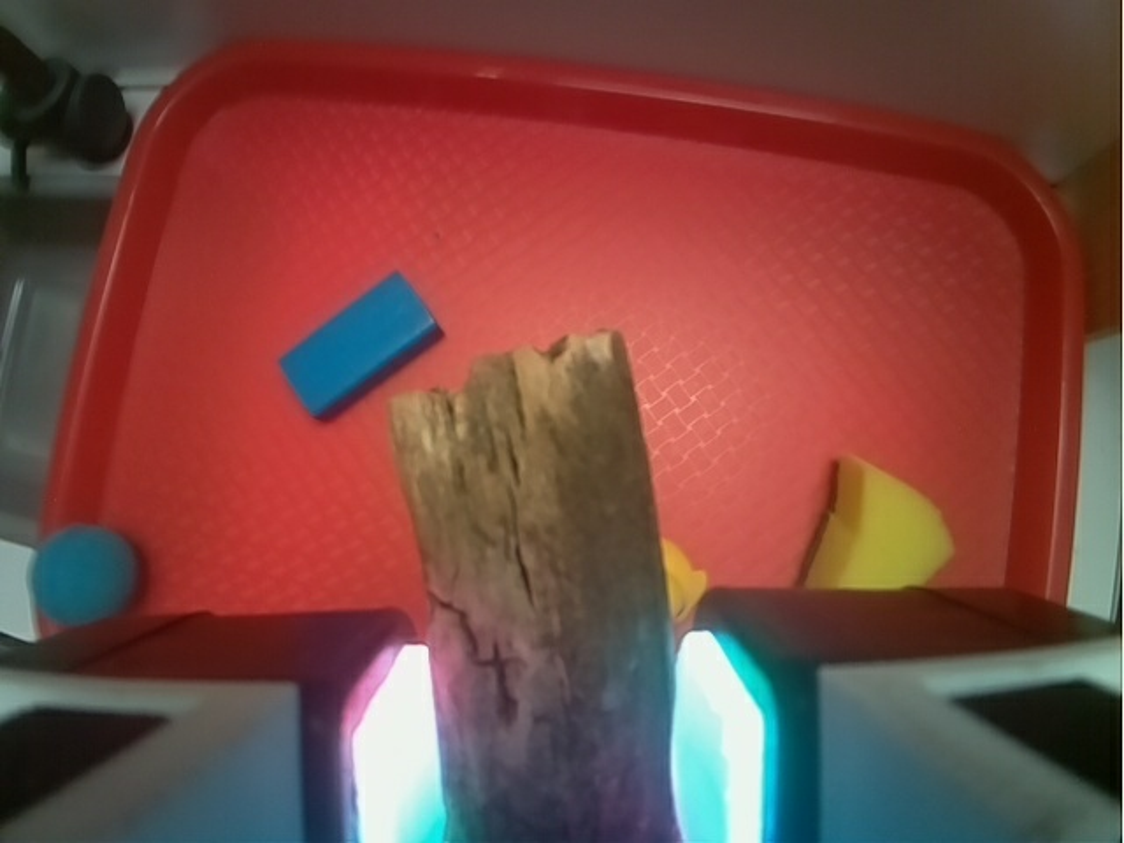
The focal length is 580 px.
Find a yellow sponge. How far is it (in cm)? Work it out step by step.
Position in the image: (887, 527)
Endpoints: (825, 520), (947, 560)
Size in pixels = √((947 − 825)² + (560 − 520)²) = 128 px
Actual size ≈ 4.1 cm
Distance from the camera = focal length × actual size ÷ size in pixels = 580 × 4.1 ÷ 128 = 18.6 cm
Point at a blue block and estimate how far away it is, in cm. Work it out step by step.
Position in the image: (360, 346)
Endpoints: (296, 393), (422, 301)
Size in pixels = √((422 − 296)² + (393 − 301)²) = 156 px
Actual size ≈ 6.2 cm
Distance from the camera = focal length × actual size ÷ size in pixels = 580 × 6.2 ÷ 156 = 23.1 cm
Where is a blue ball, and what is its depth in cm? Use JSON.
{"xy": [83, 575], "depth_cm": 22.2}
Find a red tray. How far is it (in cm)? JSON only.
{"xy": [527, 79], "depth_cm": 23.6}
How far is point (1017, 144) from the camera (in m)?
0.219
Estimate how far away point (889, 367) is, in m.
0.226
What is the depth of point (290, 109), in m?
0.251
